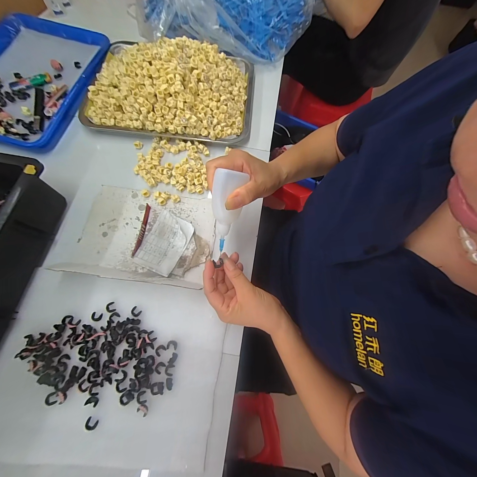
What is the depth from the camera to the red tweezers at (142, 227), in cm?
35.9
